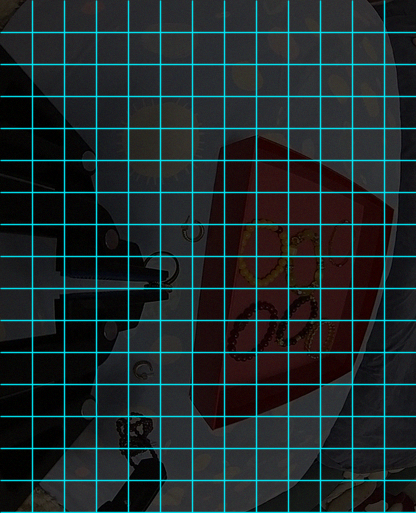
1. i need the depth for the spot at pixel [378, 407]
Roughly 74.3 cm.
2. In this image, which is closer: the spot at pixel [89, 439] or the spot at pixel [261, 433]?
The spot at pixel [89, 439].
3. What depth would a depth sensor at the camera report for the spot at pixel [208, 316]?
Roughly 19.8 cm.
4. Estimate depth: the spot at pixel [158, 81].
Roughly 16.0 cm.
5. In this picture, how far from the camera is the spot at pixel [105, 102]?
Roughly 14.8 cm.
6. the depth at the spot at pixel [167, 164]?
Roughly 18.1 cm.
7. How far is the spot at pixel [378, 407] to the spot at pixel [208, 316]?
Roughly 106.6 cm.
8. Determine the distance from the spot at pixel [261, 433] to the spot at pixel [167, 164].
Roughly 37.5 cm.
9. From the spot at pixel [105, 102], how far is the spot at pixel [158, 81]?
Roughly 4.3 cm.
